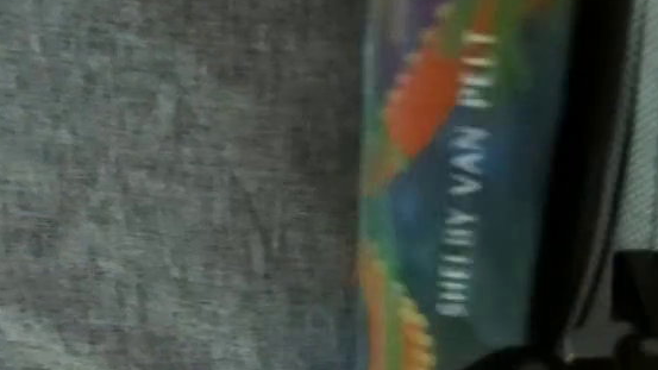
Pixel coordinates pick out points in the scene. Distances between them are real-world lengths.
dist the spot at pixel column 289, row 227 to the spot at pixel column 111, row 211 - 64mm
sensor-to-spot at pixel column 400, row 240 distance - 176mm
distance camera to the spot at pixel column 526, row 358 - 117mm
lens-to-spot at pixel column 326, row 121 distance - 313mm
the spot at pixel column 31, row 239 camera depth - 350mm
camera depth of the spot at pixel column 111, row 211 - 340mm
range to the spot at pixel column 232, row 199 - 333mm
